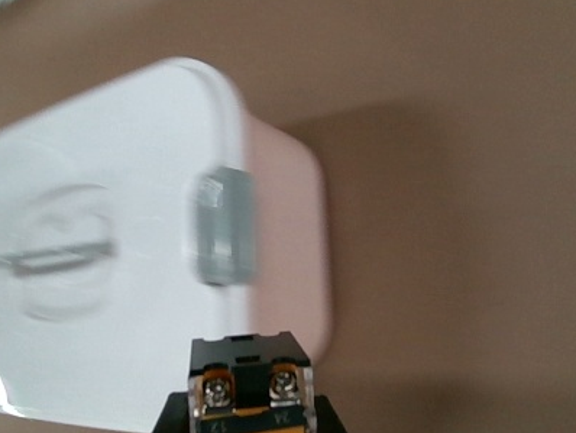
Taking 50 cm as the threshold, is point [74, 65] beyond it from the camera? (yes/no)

Yes

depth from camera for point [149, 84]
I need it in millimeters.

Approximately 364 mm.

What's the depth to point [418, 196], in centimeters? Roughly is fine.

It's about 41 cm away.

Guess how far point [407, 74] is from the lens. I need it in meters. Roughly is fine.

Point [407, 74] sits about 0.43 m away.

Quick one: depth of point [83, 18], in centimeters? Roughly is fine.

Point [83, 18] sits about 70 cm away.

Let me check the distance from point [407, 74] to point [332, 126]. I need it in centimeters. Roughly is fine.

approx 7 cm

